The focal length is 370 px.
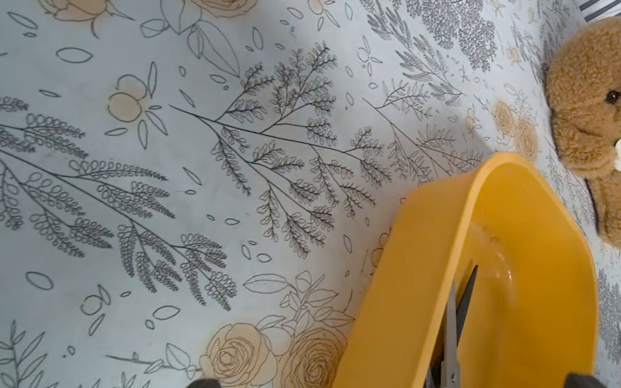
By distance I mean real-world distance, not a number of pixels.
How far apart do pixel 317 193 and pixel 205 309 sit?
71 mm

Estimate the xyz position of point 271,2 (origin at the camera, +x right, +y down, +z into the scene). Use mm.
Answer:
(-17, -90, 189)

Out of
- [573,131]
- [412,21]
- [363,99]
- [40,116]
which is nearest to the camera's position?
[40,116]

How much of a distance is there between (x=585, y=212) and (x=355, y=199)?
0.33 m

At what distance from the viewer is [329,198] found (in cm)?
19.8

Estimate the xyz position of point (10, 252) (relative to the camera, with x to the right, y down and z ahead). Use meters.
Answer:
(-0.091, 0.017, 0.139)

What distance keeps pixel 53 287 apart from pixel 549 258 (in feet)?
0.90

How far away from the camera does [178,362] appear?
159 millimetres

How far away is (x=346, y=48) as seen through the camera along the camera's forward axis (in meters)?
0.21

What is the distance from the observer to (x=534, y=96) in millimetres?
325

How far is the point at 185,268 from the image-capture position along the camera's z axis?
0.16m

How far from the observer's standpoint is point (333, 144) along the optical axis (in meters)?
0.20

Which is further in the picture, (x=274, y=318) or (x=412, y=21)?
(x=412, y=21)

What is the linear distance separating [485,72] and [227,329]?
0.26 meters

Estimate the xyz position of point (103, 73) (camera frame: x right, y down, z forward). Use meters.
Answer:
(-0.073, -0.042, 0.154)

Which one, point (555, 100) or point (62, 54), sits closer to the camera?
point (62, 54)

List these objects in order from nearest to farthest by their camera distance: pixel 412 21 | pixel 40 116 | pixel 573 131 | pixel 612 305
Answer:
1. pixel 40 116
2. pixel 412 21
3. pixel 573 131
4. pixel 612 305

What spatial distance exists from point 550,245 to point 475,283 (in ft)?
0.20

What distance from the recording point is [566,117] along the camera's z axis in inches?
12.58

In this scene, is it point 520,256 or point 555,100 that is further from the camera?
point 555,100

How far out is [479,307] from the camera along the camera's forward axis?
24.9 centimetres

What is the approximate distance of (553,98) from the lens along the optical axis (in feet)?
1.06

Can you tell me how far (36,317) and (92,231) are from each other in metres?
0.03
